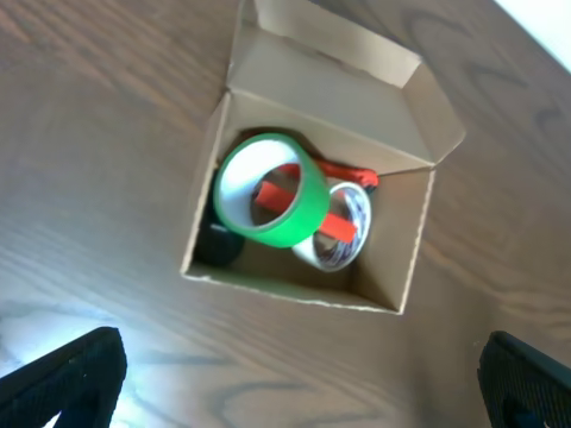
Would lining up on the green tape roll mean heading right? True or false? false
I need the approach-axis distance from the fingertips to the green tape roll. Tell me briefly. 25.7cm from the fingertips.
